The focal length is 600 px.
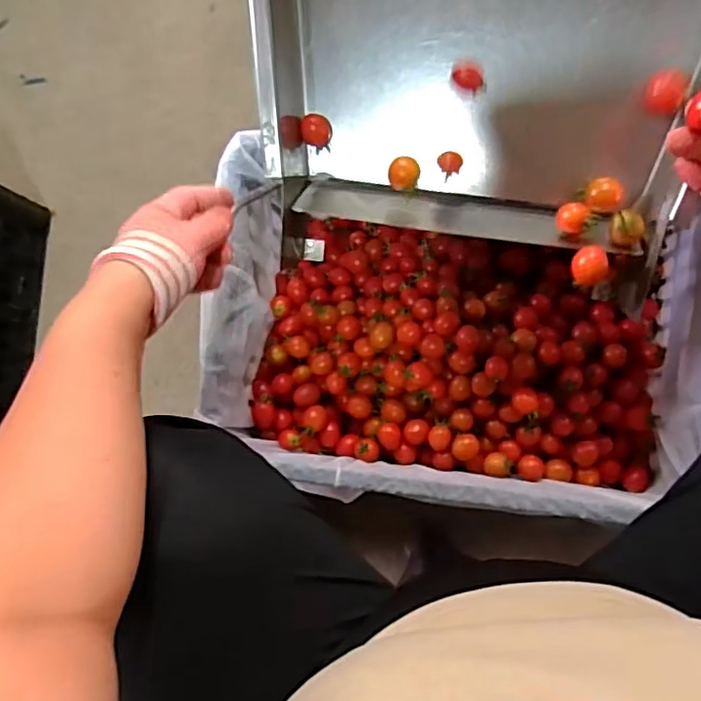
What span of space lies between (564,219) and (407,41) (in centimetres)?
20.7

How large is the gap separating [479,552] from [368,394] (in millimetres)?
304

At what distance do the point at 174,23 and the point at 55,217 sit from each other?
0.39 m

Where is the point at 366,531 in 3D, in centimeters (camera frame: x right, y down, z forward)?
(2.3, 25.2, 84.0)

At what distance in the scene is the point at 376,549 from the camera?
0.84 meters

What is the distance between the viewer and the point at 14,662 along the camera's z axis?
257mm

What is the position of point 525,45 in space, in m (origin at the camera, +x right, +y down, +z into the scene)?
(0.149, -0.260, 0.514)

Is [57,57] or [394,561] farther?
[57,57]

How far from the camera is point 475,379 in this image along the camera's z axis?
2.079 feet

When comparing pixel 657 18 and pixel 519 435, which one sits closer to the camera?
pixel 657 18

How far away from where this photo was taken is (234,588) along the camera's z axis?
417 millimetres

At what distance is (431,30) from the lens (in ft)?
1.70

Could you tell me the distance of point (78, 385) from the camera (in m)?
0.34

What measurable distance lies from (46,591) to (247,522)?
17.1 centimetres

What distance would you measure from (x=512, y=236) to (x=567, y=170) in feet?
0.26

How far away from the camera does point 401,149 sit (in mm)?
561

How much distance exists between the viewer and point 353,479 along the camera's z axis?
1.889ft

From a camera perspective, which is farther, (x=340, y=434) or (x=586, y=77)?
(x=340, y=434)

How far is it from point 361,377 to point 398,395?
0.171ft

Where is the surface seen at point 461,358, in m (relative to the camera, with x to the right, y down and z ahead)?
(0.118, 0.009, 0.640)

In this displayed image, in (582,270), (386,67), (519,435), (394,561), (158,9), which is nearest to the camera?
(582,270)

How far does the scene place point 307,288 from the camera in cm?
74.0

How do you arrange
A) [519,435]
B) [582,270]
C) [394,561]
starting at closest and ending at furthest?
[582,270] → [519,435] → [394,561]
